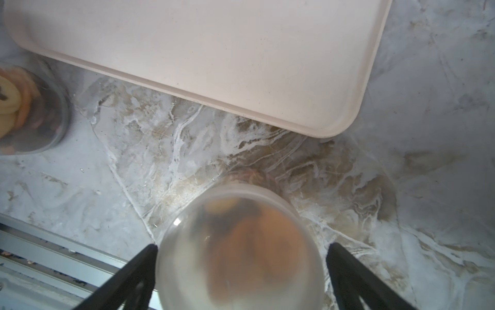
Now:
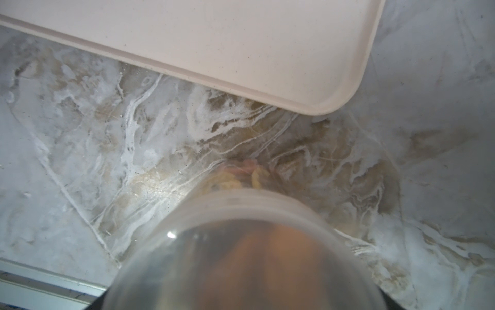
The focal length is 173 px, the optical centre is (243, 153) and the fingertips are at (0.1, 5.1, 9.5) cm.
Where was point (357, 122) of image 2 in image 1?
[357, 143]
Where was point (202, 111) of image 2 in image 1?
[232, 133]
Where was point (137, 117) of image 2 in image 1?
[182, 136]
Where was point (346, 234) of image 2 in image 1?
[349, 237]
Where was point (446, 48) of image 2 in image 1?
[432, 85]
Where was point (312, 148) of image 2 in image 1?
[319, 163]
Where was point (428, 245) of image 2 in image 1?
[424, 251]
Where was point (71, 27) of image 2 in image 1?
[140, 71]
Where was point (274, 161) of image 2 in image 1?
[288, 173]
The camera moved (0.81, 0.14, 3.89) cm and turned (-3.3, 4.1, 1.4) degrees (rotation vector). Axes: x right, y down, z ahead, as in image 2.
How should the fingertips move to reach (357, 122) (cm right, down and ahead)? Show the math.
In image 1: (357, 143)
Lens distortion: small
Corrected for the turn = (357, 143) rotated by (3.3, -4.1, -1.4) degrees = (340, 131)
Parallax in x = 340 − 357 = -17 px
Pixels from centre = 340 − 243 = 97 px
Depth = (focal length × move right − pixels from centre × move ahead) ÷ parallax = (173 × 0.81 − 97 × 3.89) ÷ (-17) = (140.13 − 377.33) ÷ (-17) = -237.2 ÷ (-17) = 14.0 cm
Right of the camera = (x − centre x) × depth ÷ focal length = (357 − 243) × 14.0 ÷ 173 = 9.2 cm
Down from the camera = (y − centre y) × depth ÷ focal length = (122 − 153) × 14.0 ÷ 173 = -2.5 cm
Offset = (right, down, depth) − fingertips = (9.2, -2.5, 14.0) − (0.1, 5.1, 9.5) = (9.1, -7.6, 4.5) cm
Between the fingers? no
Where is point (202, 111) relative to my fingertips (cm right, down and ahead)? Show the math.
In image 1: (232, 133)
Lens distortion: small
Corrected for the turn = (232, 133) rotated by (3.3, -4.1, -1.4) degrees = (219, 123)
Parallax in x = 219 − 202 = 17 px
Pixels from centre = 219 − 243 = -24 px
Depth = (focal length × move right − pixels from centre × move ahead) ÷ parallax = (173 × 0.81 − (-24) × 3.89) ÷ 17 = (140.13 − (-93.36)) ÷ 17 = 233.49 ÷ 17 = 13.7 cm
Right of the camera ≈ -3.3 cm
Down from the camera ≈ -3.1 cm
Offset = (right, down, depth) − fingertips = (-3.3, -3.1, 13.7) − (0.1, 5.1, 9.5) = (-3.4, -8.2, 4.2) cm
Between the fingers? no
